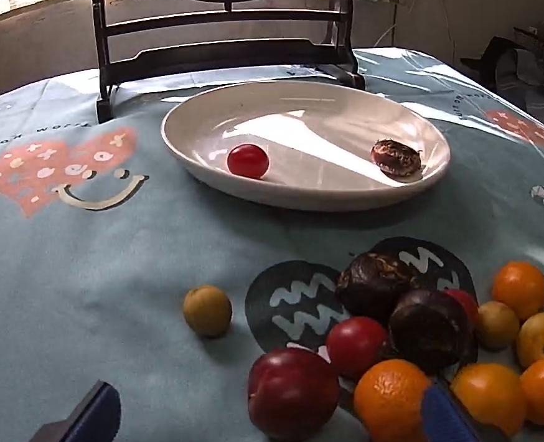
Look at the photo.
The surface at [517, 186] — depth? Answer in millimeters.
About 324 millimeters
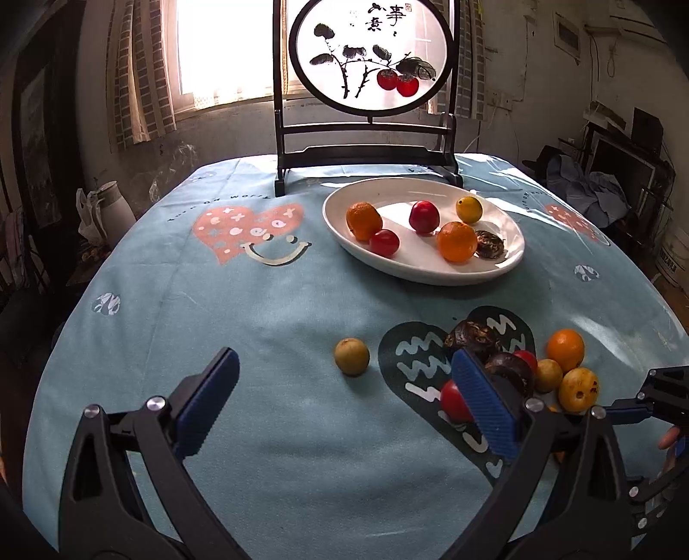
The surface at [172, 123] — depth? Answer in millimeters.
About 771 millimeters
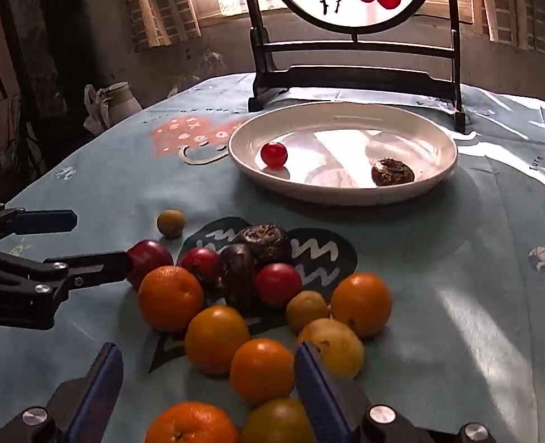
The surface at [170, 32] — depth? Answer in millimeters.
About 1145 millimeters
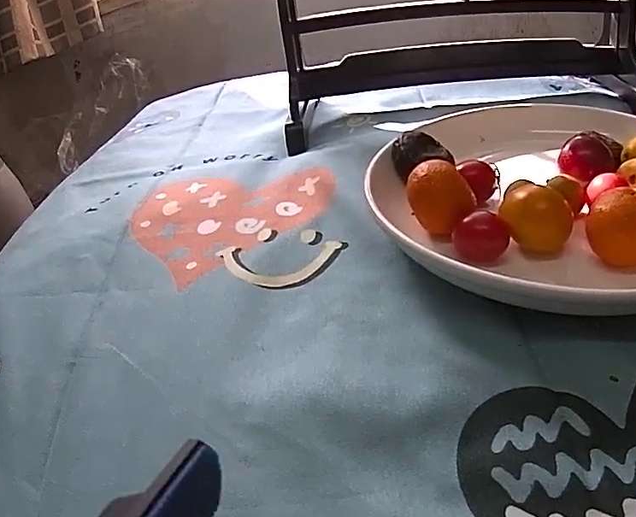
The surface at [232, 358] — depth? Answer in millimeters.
About 261 millimeters
